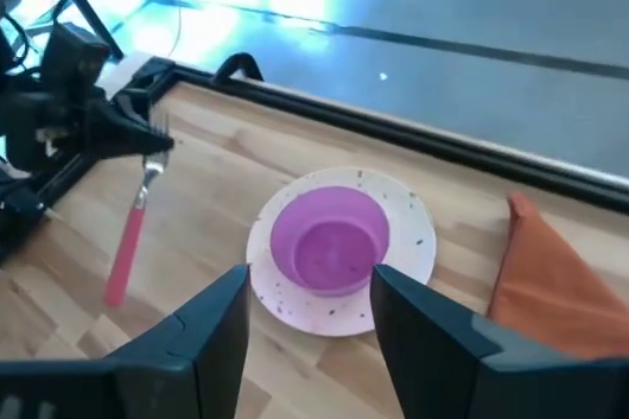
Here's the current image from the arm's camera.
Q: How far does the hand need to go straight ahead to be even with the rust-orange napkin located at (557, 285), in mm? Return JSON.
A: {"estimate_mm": 202}
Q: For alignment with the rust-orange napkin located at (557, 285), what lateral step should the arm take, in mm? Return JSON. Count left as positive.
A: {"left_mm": -240}
